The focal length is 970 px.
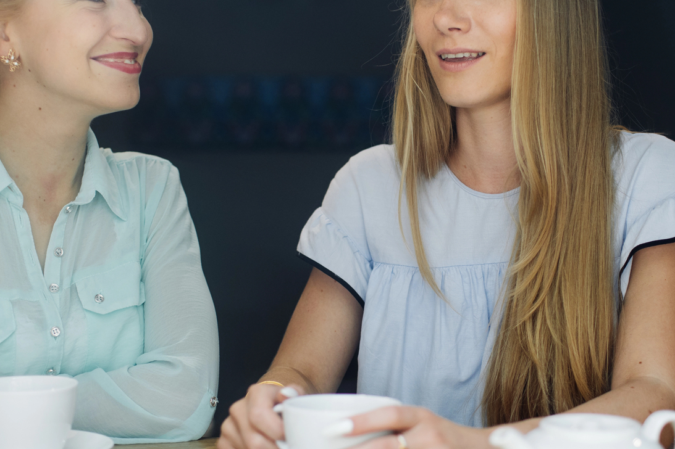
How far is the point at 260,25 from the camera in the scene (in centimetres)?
388

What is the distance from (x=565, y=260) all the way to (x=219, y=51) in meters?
2.58

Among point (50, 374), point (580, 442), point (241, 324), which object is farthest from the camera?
point (241, 324)

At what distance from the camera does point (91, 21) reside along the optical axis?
1630 mm

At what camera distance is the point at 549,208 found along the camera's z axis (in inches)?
61.0

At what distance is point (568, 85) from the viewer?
5.32ft

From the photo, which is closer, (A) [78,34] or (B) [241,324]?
(A) [78,34]

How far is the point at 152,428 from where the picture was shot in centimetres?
141

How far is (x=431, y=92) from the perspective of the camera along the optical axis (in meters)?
1.78

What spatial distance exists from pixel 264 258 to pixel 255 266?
1.8 inches

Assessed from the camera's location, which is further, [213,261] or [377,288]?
[213,261]

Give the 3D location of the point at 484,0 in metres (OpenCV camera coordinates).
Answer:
(0.25, -0.38, 1.61)

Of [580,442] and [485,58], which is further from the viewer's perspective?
[485,58]

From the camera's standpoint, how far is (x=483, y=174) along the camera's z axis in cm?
175

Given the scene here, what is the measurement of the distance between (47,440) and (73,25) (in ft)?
2.64

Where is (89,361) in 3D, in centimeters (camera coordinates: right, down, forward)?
(-39, 22, 157)

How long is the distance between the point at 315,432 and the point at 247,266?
2.96 m

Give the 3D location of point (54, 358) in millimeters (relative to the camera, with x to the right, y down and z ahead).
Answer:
(-440, 209, 1544)

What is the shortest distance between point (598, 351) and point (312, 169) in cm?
243

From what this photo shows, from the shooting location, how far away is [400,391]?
171 cm

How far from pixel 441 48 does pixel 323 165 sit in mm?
2214

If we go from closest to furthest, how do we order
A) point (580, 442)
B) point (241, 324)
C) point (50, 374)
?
point (580, 442) → point (50, 374) → point (241, 324)

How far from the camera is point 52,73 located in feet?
5.31
